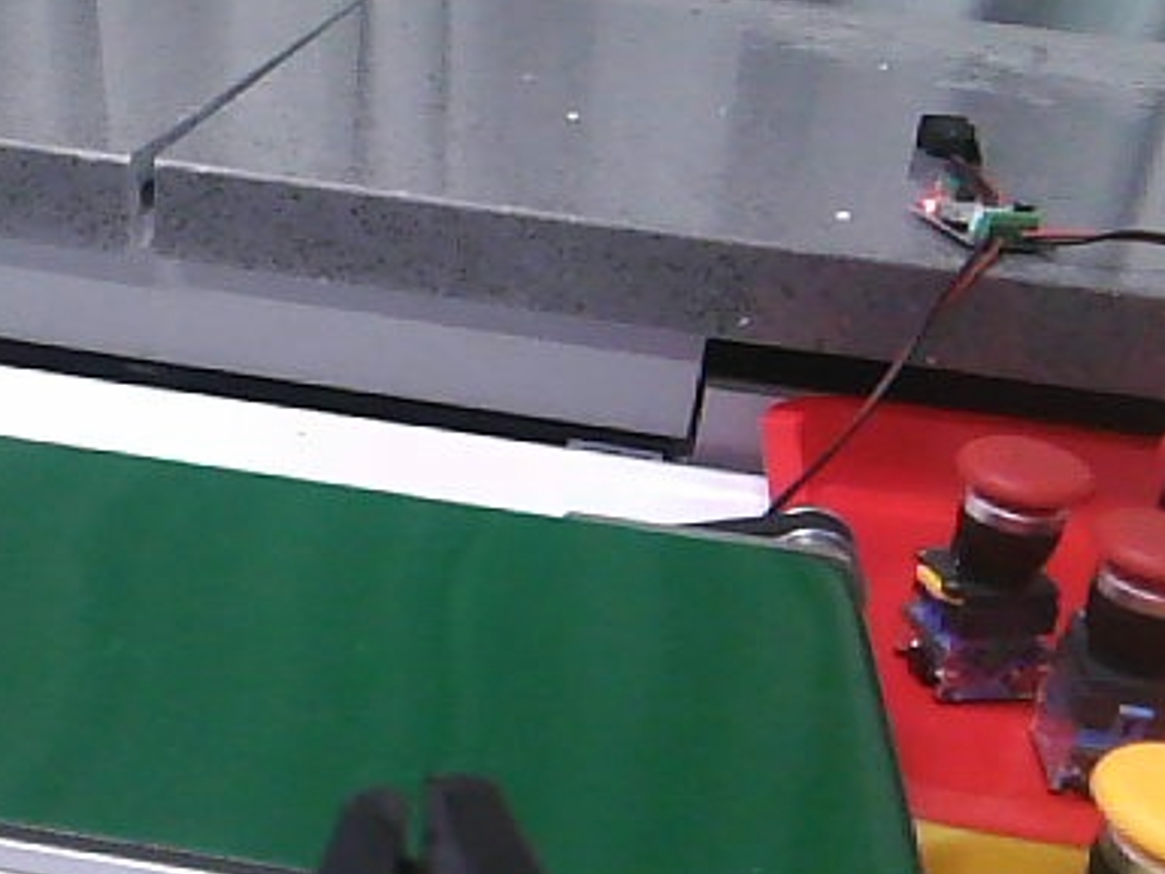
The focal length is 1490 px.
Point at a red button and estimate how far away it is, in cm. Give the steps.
Pixel: (1033, 476)
Opposite edges: (963, 474), (1090, 474)
Size in the image = 1090 - 963 = 127 px
Real size: about 3.5 cm
Distance from the camera = focal length * real size / size in the image = 1490 * 3.5 / 127 = 41.1 cm
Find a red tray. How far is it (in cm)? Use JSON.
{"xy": [972, 772], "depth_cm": 42.3}
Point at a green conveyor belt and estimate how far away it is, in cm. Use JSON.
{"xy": [119, 648], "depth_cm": 32.6}
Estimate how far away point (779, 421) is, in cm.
56.2
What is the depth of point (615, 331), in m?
0.58
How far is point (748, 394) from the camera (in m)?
0.58
